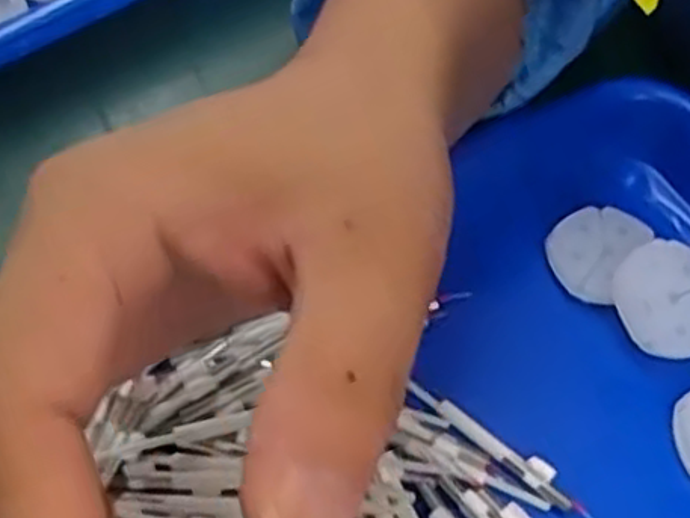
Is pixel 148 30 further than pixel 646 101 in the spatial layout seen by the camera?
Yes

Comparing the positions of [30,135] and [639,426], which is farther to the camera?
[30,135]

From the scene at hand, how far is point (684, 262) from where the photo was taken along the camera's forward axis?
1.007 ft

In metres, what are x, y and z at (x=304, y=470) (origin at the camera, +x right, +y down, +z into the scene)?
(-0.006, 0.032, 0.146)

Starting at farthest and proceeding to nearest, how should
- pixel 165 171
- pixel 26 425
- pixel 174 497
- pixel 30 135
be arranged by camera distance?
pixel 30 135 > pixel 174 497 > pixel 165 171 > pixel 26 425

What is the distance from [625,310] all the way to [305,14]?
14.2 cm

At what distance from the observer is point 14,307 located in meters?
0.16

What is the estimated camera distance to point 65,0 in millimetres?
357

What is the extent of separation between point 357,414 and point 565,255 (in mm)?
180

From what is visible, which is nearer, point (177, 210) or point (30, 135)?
point (177, 210)

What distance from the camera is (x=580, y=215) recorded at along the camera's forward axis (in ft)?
1.06

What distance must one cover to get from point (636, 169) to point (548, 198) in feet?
0.12

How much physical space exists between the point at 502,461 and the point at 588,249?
8.1 centimetres

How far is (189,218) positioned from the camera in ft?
0.58

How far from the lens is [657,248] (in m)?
0.31

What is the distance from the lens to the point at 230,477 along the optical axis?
265mm

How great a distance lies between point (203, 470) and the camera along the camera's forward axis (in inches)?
10.53

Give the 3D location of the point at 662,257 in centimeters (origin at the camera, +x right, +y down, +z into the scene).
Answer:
(10.4, 0.0, 30.7)

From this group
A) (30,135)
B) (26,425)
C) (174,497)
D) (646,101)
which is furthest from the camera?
(30,135)

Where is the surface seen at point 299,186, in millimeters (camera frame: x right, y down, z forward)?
(-8, -14, 182)

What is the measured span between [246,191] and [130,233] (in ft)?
0.08

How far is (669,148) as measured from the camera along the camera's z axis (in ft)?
1.13

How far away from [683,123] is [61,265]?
252 mm
